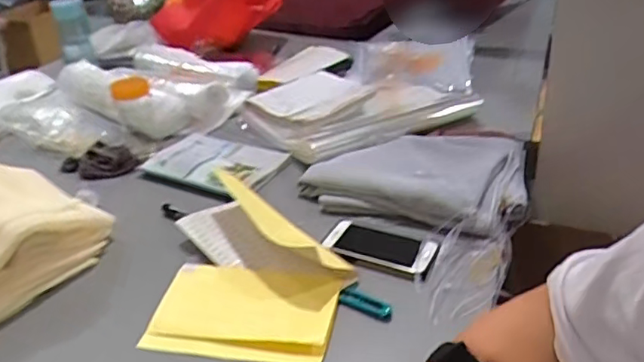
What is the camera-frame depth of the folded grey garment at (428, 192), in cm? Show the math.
Edge pixels: (299, 185), (524, 185)
Physical size across the view ≈ 33.1 cm
Size in the image = 524 - 299 = 225 px
Focal length ≈ 560 px
Depth = focal length * physical size / size in the image = 560 * 33.1 / 225 = 82.4 cm
